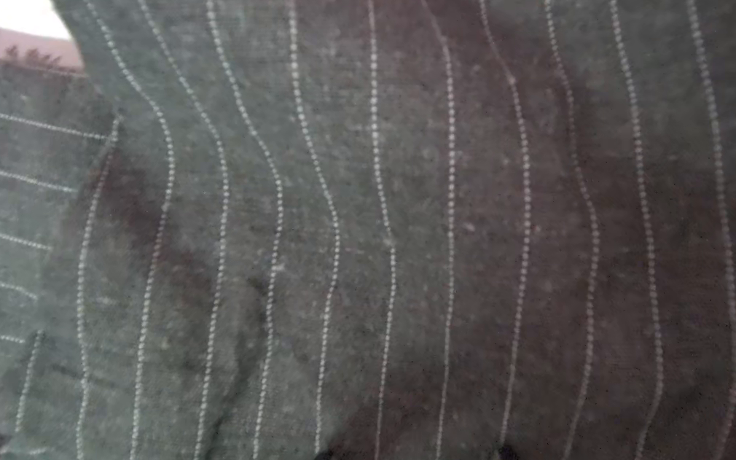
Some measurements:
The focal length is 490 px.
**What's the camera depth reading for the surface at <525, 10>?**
Roughly 0.084 meters.

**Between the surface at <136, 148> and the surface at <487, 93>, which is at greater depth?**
I'd go with the surface at <136, 148>.

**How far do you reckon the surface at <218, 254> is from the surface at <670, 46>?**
About 0.095 meters apart.

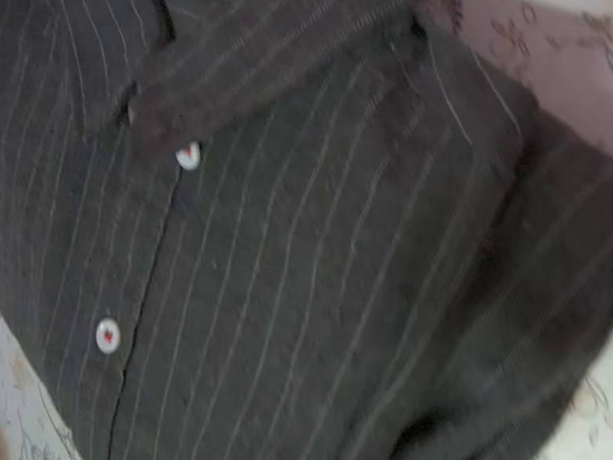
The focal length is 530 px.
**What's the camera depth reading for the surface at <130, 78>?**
Roughly 0.208 meters.

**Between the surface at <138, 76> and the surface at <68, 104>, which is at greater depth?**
I'd go with the surface at <68, 104>.

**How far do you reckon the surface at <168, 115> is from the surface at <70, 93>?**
About 0.063 meters apart.

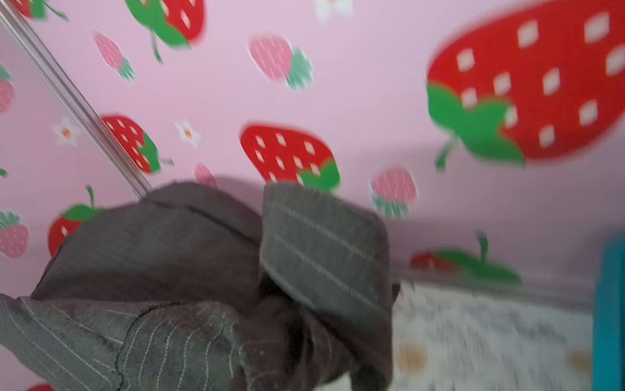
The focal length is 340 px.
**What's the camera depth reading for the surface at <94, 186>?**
Roughly 0.749 meters.

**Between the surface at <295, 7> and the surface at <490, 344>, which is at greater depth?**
I'd go with the surface at <490, 344>.

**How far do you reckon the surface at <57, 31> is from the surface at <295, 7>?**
About 0.525 meters apart.

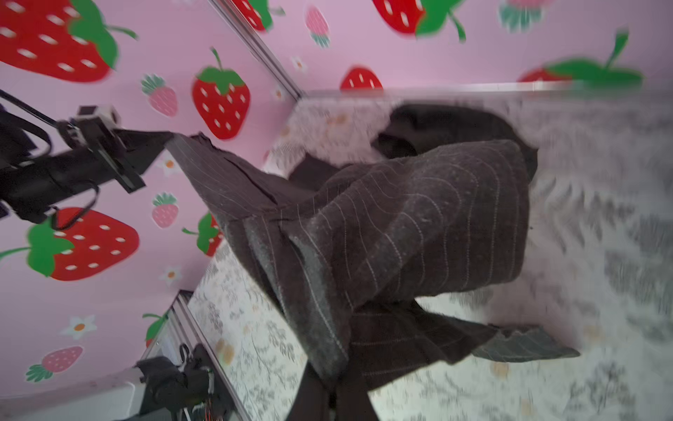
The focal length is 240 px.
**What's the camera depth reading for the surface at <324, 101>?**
Roughly 0.719 meters.

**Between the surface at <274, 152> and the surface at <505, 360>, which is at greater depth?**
I'd go with the surface at <274, 152>.

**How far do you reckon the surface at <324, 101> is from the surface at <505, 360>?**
About 0.683 meters apart.

